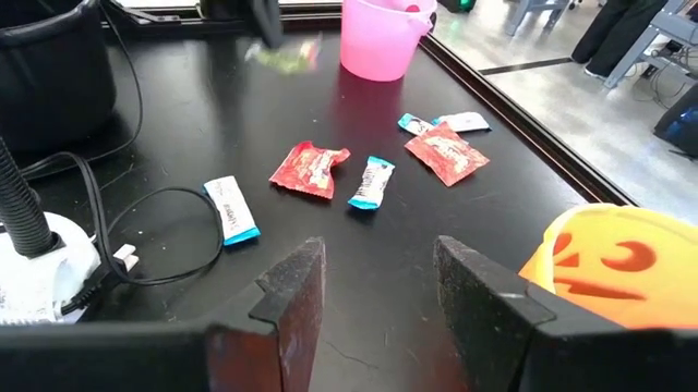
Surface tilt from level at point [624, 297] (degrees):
79
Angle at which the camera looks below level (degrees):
48
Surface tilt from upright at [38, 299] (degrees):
64
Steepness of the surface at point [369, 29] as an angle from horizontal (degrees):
80
